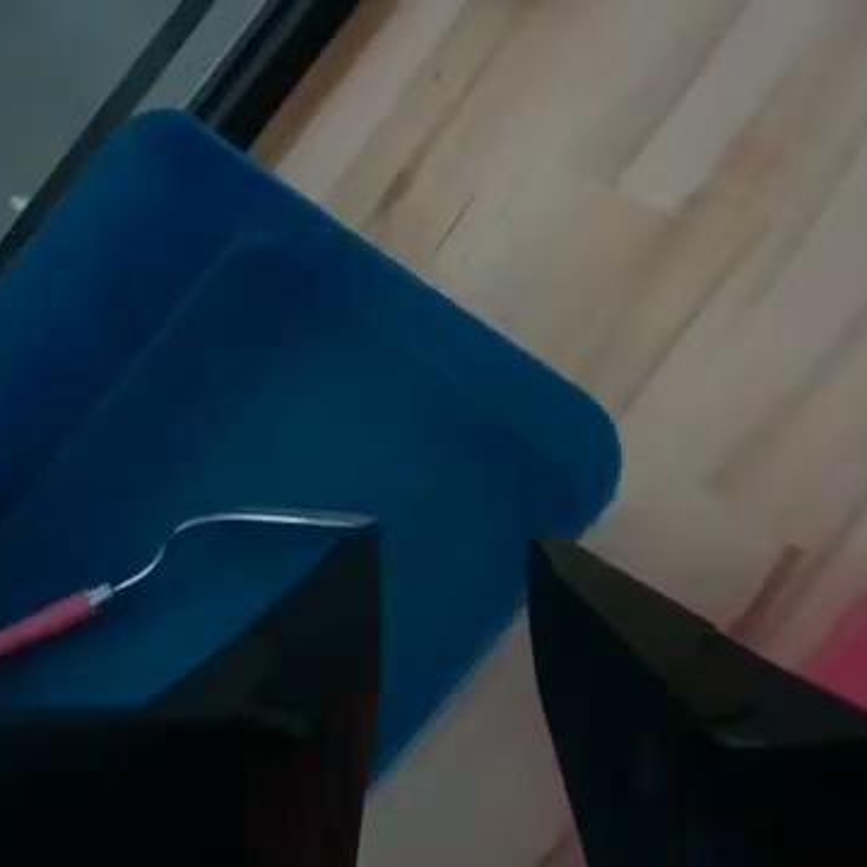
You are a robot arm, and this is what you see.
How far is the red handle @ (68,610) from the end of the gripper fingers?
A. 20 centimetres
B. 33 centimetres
A.

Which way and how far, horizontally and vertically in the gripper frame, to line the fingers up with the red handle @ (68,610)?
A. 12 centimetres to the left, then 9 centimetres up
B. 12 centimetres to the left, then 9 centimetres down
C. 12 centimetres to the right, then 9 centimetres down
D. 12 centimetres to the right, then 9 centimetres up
B.

